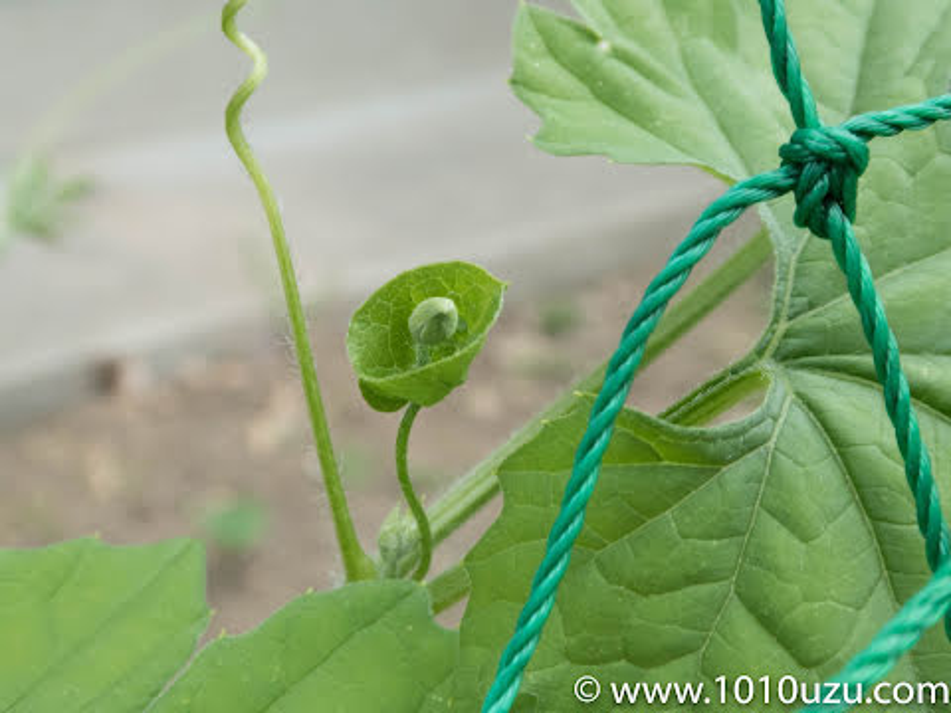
Operator: the depth at the green stem near (660,339)?
Robot: about 16.1 centimetres
Operator: Find the distance between the green leaf near (397,345) and the green stem near (660,339).
Robot: about 3.3 centimetres
Operator: the camera and the knot in green twine near (825,173) less than 7 centimetres apart?
Robot: nope
